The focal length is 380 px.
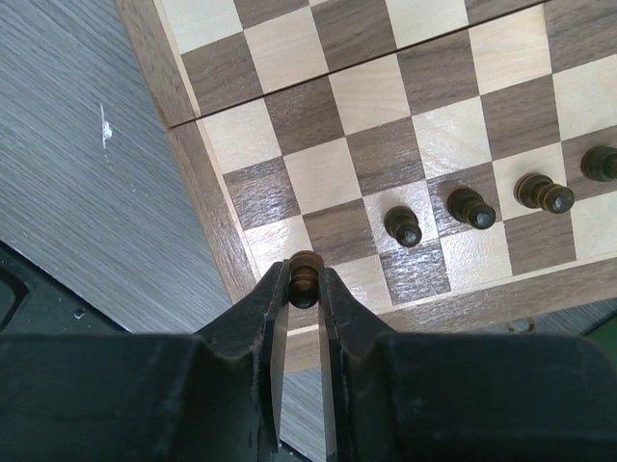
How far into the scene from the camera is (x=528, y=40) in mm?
156

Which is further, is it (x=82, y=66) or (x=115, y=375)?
(x=82, y=66)

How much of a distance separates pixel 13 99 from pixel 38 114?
0.014m

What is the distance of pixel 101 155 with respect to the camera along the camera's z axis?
0.686 ft

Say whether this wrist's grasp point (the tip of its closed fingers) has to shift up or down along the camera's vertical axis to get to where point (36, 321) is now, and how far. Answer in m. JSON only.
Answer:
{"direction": "down", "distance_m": 0.041}

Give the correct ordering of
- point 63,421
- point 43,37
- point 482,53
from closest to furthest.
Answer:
1. point 63,421
2. point 482,53
3. point 43,37

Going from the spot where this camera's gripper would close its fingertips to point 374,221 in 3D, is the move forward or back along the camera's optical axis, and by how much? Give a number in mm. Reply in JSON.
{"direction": "forward", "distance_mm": 33}

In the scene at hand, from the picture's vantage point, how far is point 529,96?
6.39 inches

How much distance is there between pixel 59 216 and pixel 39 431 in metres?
0.231

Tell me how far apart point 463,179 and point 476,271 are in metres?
0.047

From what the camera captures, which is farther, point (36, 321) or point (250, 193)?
point (36, 321)

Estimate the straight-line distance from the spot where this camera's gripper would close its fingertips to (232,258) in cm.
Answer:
5.7

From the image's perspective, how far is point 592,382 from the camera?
3.2 cm

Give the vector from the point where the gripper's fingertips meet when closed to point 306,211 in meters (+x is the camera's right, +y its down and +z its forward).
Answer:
(0.001, -0.027, 0.034)

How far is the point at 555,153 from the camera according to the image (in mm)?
168

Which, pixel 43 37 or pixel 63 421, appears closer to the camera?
pixel 63 421

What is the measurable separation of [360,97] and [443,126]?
0.130 feet

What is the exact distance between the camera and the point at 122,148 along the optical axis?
0.207 m

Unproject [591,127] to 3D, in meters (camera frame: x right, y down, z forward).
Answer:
(0.124, -0.045, 0.164)

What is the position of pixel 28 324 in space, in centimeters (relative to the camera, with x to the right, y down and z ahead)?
(-18.2, 6.1, 24.1)

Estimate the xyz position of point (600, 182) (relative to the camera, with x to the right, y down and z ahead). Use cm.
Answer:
(13.2, -2.2, 17.0)

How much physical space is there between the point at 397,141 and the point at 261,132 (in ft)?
0.204

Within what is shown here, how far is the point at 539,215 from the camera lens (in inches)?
6.94

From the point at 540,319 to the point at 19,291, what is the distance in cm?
31.5

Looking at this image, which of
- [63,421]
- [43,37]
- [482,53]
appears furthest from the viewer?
[43,37]

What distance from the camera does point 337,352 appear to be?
6.6cm

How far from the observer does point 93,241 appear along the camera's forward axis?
224 millimetres
